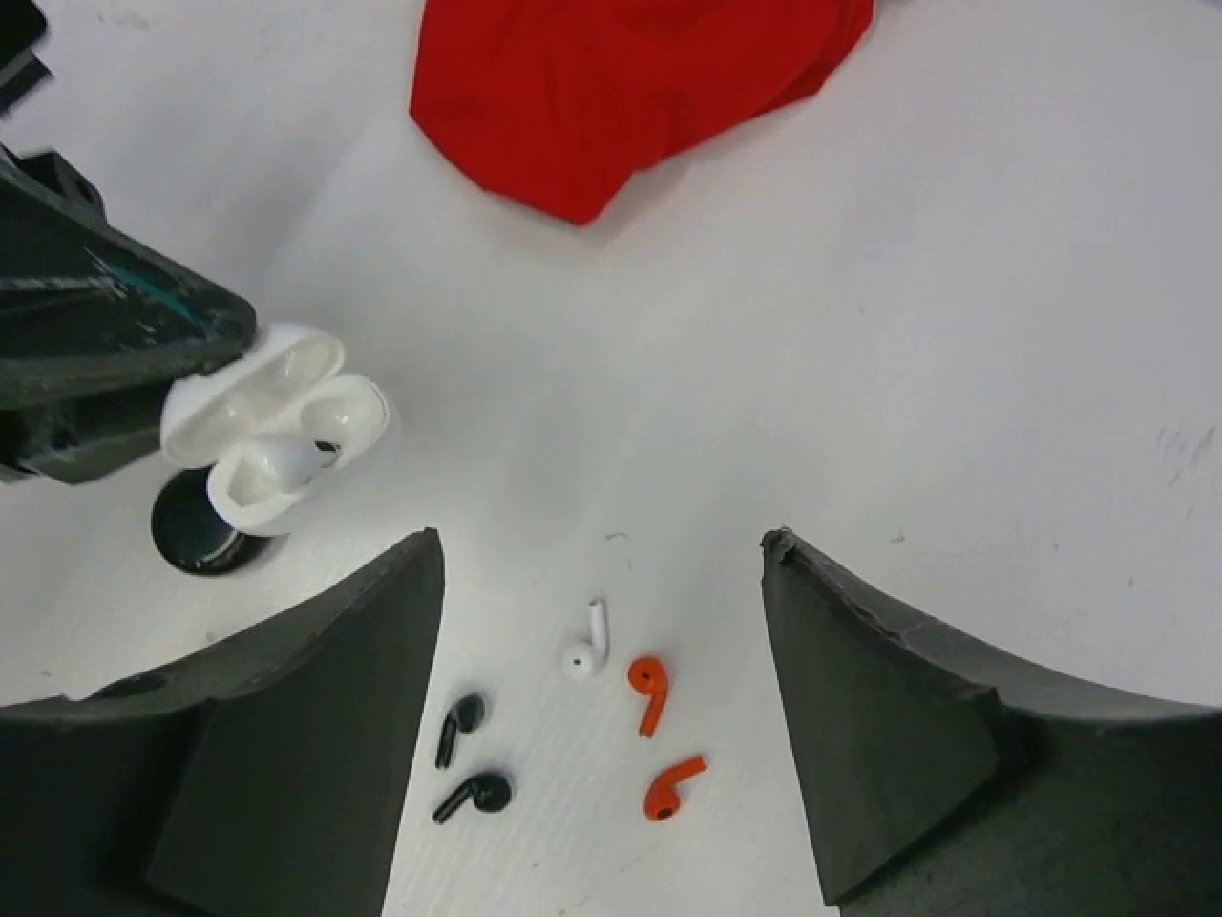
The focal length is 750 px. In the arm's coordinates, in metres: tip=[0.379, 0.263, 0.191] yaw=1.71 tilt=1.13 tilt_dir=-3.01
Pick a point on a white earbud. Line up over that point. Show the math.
White earbud: at (583, 660)
Where the gripper would land: (595, 598)
Error right in the image ≈ -0.005 m
Error up in the image ≈ -0.026 m
Image right, in the arm's axes = (cos(yaw), sin(yaw)) = (cos(1.71), sin(1.71)) = (-0.139, 0.990)
Image up, in the arm's axes = (-sin(yaw), cos(yaw)) = (-0.990, -0.139)
Move = error right × image right + error up × image up = -0.005 × (-0.139, 0.990) + (-0.026) × (-0.990, -0.139) = (0.026, -0.001) m
New position = tip + move = (0.379, 0.263) + (0.026, -0.001) = (0.405, 0.262) m
Length of the move = √(0.026² + (-0.001)²) = 0.026 m
Lined up to begin with (within 0.02 m)? 0.026 ≥ 0.02, so no
